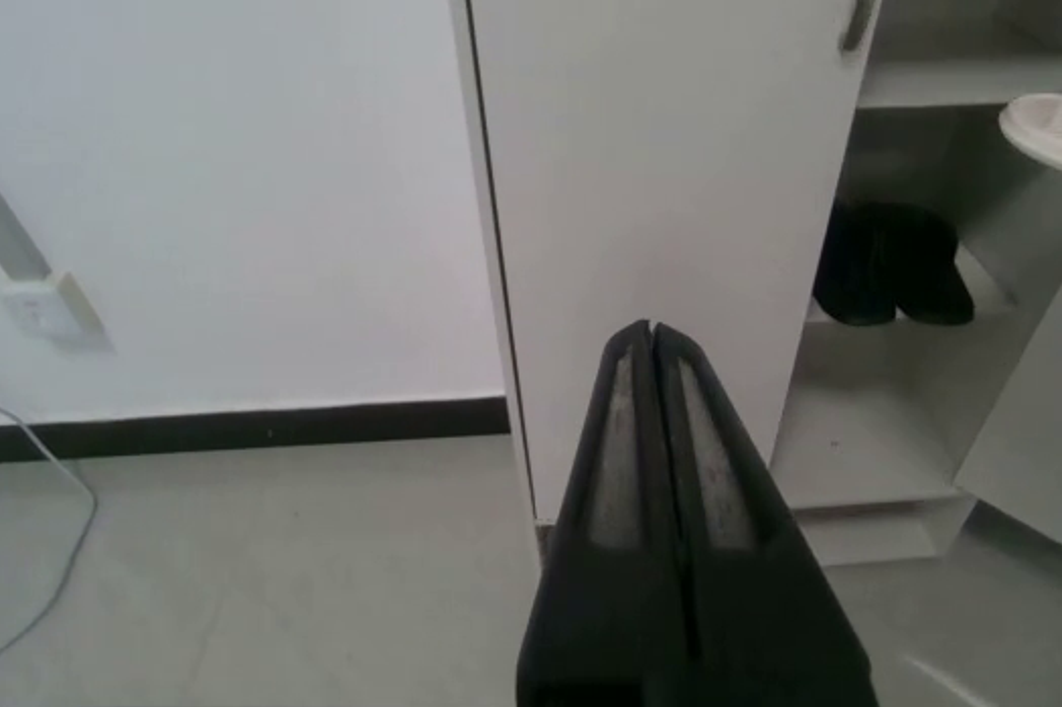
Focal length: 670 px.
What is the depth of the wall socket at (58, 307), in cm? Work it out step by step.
Actual span: about 7.8 cm
Opposite edges: (14, 317), (87, 301)
Apparent span = sqrt((87 - 14)^2 + (317 - 301)^2) = 75 px
Depth = focal length * actual span / apparent span = 670 * 7.8 / 75 = 69.7 cm
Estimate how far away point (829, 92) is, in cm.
39.7
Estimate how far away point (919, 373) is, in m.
0.784
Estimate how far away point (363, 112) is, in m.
0.632
